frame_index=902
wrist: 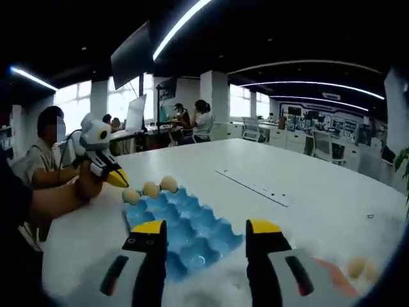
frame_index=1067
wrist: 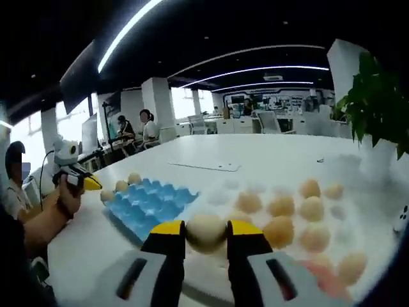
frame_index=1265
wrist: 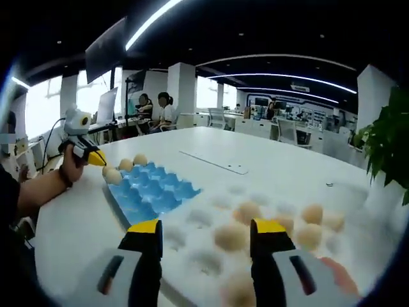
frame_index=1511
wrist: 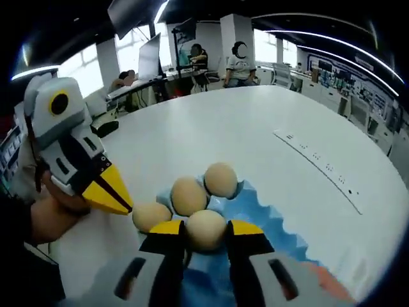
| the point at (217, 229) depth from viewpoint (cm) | 9.5 |
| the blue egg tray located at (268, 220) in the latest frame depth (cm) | 12.3 |
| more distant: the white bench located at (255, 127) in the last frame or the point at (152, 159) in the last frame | white bench located at (255, 127) in the last frame |
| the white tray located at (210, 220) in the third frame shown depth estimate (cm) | 17.4 |
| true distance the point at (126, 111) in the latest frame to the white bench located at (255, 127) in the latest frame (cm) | 296.5 |
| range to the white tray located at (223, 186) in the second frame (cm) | 26.5 |
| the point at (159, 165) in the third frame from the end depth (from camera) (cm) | 54.6 |
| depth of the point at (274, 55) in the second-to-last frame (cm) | 241.4 |
